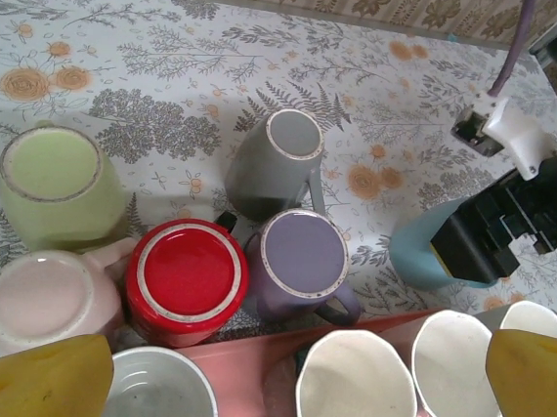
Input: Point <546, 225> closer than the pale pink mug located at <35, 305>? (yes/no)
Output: no
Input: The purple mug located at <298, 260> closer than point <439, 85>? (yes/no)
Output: yes
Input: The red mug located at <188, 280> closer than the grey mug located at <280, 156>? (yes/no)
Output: yes
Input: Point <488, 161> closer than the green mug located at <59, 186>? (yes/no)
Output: no
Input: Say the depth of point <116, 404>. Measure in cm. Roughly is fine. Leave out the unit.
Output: 28
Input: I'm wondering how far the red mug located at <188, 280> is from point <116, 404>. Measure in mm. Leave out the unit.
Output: 114
